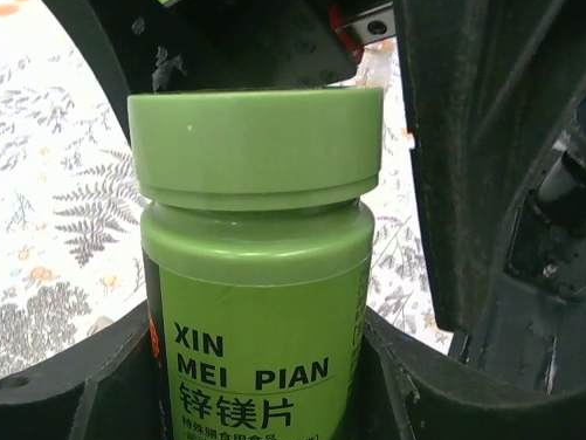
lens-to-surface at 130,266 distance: 380 mm
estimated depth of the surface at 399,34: 80 mm
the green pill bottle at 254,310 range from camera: 79 mm
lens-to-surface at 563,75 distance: 107 mm
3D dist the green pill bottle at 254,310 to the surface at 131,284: 318 mm
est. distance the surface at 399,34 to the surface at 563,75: 50 mm
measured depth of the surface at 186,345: 85 mm
